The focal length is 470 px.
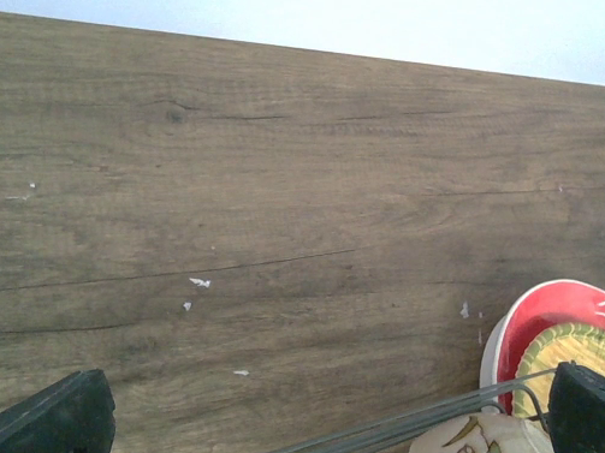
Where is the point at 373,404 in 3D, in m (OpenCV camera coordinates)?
(0.054, 0.135, 0.353)

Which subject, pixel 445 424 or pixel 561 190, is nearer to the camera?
pixel 445 424

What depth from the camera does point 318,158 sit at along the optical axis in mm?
431

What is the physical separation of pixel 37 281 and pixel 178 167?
129mm

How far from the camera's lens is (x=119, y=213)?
34.9 centimetres

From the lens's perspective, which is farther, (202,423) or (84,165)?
(84,165)

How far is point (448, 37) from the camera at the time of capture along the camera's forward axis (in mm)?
511

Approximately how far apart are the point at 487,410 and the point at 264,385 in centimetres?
17.7

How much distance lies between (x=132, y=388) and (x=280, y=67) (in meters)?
0.31

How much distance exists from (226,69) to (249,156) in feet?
0.31

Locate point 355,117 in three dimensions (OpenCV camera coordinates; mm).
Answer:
(53, -109, 467)

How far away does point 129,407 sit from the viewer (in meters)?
0.30

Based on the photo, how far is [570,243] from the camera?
1.645ft

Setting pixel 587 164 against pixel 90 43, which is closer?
pixel 90 43

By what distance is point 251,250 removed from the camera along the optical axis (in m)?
0.37

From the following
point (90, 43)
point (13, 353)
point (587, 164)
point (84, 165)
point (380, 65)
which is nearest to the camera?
point (13, 353)

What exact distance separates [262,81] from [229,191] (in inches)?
4.98

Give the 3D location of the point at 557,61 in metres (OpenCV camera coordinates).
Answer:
(0.330, -0.213, 0.588)

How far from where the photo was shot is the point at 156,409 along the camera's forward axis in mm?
305

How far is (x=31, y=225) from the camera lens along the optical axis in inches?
12.82

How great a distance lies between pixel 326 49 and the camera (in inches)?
19.39

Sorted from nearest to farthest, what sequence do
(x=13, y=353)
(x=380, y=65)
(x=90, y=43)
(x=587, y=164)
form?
(x=13, y=353), (x=90, y=43), (x=380, y=65), (x=587, y=164)

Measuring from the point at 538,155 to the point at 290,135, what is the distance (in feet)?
1.02
